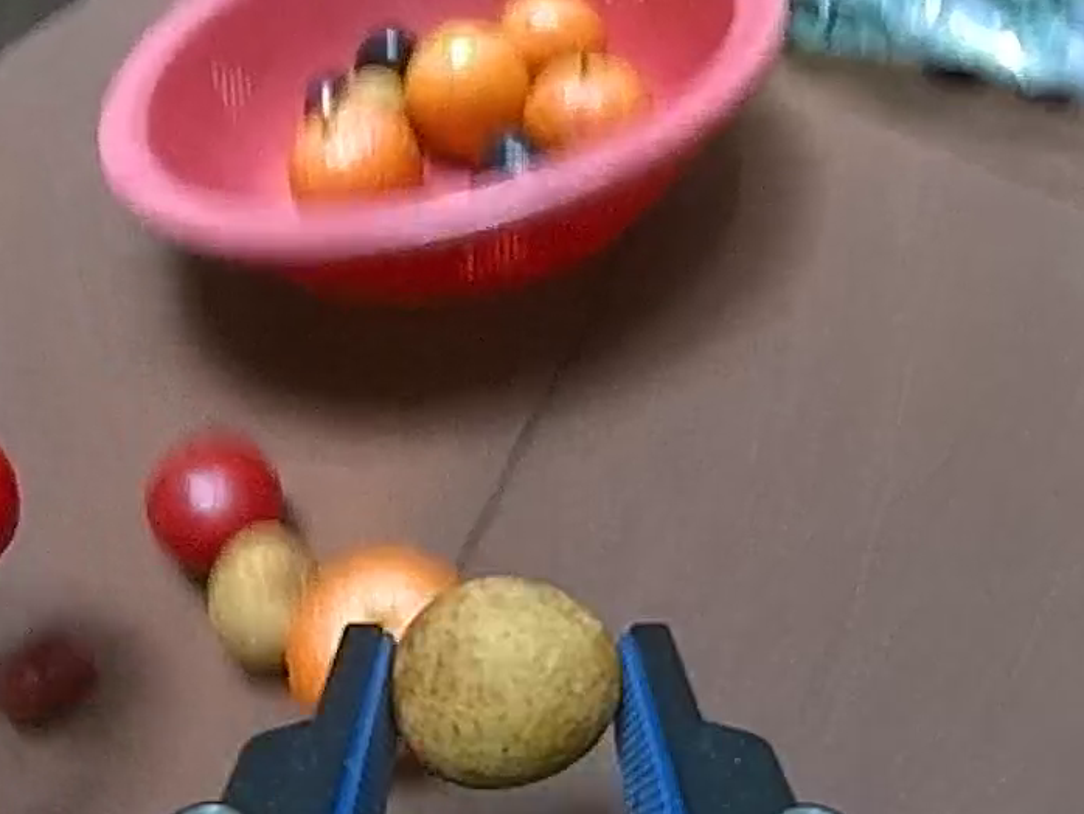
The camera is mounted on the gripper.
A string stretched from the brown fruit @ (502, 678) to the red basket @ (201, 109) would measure 0.234 metres.
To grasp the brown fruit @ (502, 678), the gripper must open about 0.027 metres.
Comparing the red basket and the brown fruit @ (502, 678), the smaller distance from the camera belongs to the brown fruit.
